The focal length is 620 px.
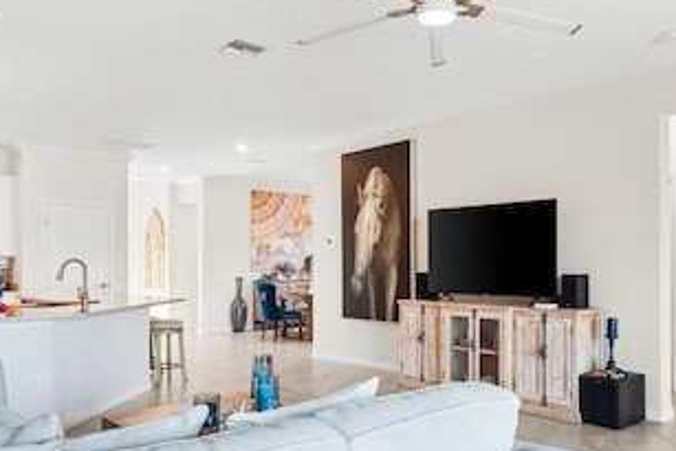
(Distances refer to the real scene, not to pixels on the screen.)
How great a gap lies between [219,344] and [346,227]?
3304mm

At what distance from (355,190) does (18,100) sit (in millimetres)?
3309

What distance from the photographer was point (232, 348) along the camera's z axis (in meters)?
8.96

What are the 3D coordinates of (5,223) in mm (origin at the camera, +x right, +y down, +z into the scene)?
(-4057, 12, 8451)

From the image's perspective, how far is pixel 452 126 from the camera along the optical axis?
608 cm

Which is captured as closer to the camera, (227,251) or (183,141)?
(183,141)

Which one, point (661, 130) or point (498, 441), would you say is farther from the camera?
point (661, 130)

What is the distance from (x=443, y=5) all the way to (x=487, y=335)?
3208 millimetres

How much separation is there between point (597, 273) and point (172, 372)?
185 inches

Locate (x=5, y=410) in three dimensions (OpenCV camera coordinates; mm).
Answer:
(-1532, 883, 3128)

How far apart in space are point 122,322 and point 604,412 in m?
4.16

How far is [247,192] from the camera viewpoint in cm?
1117

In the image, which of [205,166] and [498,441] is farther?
[205,166]

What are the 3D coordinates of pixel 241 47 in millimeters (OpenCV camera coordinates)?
(-619, -1198, 4450)

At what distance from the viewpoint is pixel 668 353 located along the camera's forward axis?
14.3 ft

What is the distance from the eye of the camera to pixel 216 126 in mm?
6962

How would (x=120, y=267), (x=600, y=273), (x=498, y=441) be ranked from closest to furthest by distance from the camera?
(x=498, y=441), (x=600, y=273), (x=120, y=267)

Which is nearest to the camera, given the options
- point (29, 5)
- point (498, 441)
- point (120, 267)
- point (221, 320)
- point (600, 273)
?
point (498, 441)

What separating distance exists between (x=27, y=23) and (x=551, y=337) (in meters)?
4.12

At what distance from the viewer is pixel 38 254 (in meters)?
8.14

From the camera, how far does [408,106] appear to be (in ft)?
19.6

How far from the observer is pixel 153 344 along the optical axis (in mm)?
7059

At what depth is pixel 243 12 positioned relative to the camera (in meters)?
3.85
